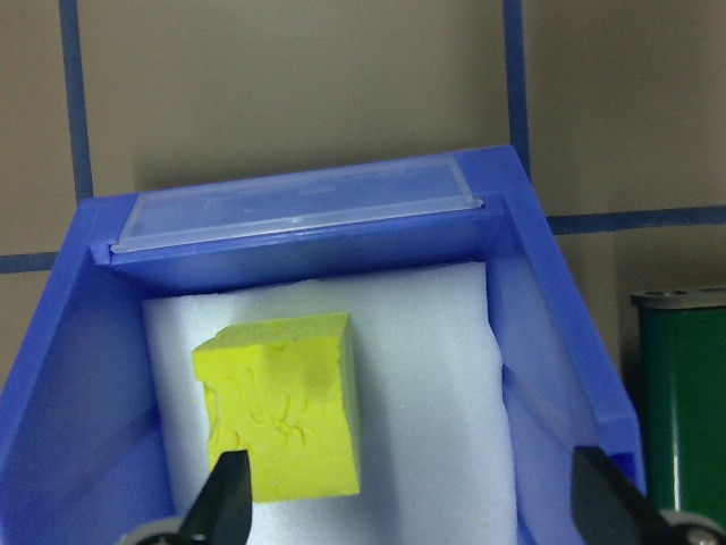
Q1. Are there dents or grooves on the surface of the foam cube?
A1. Yes, there are.

Q2. Tell me the distance from the viewpoint to the point at column 494, row 77. Roughly is fine.
A2. ~11 in

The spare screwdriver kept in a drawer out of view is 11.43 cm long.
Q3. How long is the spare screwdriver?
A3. 11.43 cm

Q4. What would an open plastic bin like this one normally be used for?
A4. Storing and sorting small items.

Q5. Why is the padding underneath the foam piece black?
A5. The padding is actually white, not black.

